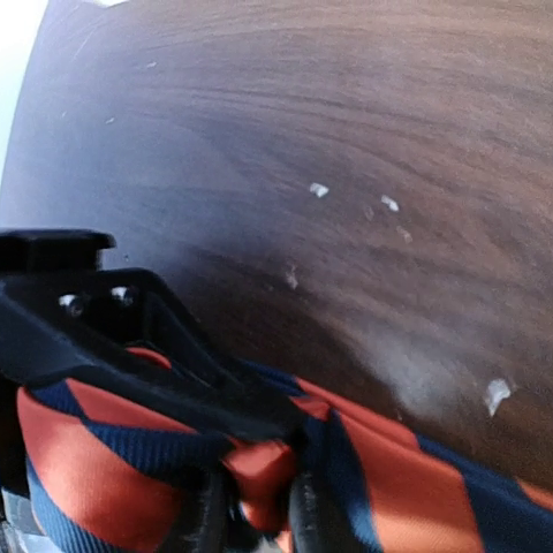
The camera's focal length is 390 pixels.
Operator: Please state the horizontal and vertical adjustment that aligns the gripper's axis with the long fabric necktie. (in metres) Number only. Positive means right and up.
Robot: [-0.031, 0.024]
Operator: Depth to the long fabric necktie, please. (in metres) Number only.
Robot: 0.071
